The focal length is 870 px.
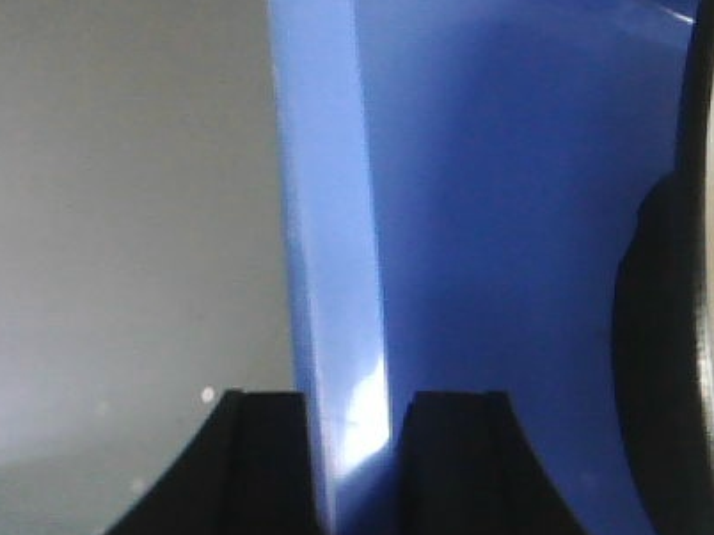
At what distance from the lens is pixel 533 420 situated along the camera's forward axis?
0.692ft

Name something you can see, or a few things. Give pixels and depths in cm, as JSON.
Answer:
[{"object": "tray", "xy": [327, 199], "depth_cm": 12.4}]

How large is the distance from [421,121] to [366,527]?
4.63 inches

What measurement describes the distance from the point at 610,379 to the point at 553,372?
23 mm

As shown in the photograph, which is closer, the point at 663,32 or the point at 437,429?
the point at 437,429

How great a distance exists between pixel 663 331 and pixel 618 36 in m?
0.109

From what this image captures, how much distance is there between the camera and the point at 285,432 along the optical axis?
0.319ft

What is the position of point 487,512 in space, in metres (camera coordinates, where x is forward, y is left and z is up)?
(0.087, -0.013, -0.024)

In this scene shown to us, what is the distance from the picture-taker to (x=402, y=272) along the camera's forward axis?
0.645ft

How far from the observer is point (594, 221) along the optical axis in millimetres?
239

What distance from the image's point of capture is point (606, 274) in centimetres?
23.9

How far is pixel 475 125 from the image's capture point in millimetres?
216

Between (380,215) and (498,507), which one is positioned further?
(380,215)

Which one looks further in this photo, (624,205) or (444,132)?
(624,205)

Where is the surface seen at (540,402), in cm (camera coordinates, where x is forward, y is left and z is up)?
(21.4, -4.4, -3.3)

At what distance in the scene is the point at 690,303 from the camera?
0.456ft

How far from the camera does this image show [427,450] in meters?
0.097

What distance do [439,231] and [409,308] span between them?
0.020m
